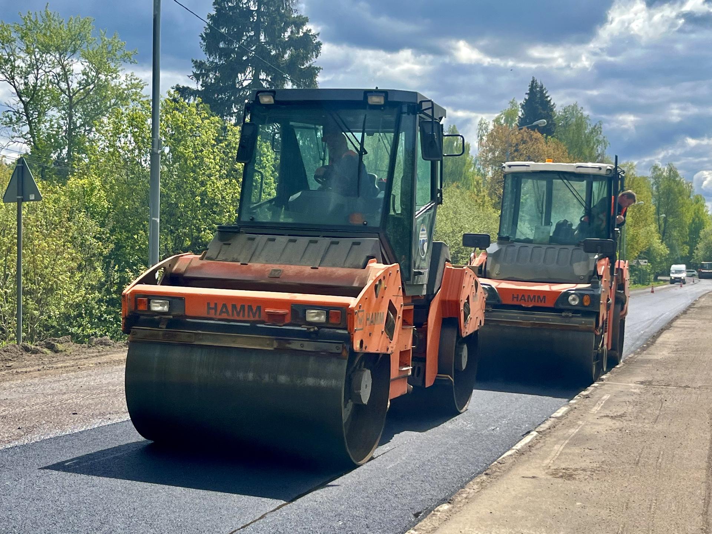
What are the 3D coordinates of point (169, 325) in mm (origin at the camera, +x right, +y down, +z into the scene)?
(-1283, 404, 5812)

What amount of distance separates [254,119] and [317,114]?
55 cm

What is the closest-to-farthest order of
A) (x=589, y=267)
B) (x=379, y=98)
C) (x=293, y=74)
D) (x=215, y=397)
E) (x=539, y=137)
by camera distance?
(x=215, y=397) → (x=379, y=98) → (x=589, y=267) → (x=293, y=74) → (x=539, y=137)

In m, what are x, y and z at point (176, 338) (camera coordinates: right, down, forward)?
(-1.22, 0.48, 5.76)

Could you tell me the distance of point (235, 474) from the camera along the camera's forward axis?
575 cm

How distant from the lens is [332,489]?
5.47 metres

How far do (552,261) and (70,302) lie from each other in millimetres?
9521

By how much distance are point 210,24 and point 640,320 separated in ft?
85.1

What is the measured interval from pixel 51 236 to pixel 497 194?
129 ft

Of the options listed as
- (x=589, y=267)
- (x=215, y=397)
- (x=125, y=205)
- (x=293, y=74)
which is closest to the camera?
(x=215, y=397)

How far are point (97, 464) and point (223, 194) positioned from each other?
18.2 m

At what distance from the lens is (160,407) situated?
19.1 feet

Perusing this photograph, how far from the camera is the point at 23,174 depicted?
1247cm

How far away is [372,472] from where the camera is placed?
598cm

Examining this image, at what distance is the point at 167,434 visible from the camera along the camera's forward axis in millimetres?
6039

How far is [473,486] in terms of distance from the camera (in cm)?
560

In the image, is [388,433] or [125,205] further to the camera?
[125,205]

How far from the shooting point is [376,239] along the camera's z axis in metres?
6.52

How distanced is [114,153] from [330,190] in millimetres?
18037

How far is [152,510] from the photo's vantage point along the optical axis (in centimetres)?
486

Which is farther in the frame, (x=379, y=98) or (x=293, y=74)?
(x=293, y=74)

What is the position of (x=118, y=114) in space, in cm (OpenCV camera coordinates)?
(-664, -426, 2359)

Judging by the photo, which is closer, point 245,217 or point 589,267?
point 245,217
